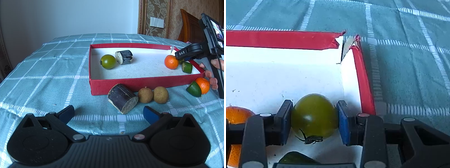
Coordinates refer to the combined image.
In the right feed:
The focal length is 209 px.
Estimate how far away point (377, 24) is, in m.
0.285
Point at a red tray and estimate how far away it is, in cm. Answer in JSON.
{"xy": [227, 39], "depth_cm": 20.0}
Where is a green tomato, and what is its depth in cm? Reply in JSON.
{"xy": [314, 115], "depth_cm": 12.0}
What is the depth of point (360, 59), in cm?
17.3
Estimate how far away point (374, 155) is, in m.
0.061
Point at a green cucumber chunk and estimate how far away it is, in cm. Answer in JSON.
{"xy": [297, 158], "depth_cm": 11.1}
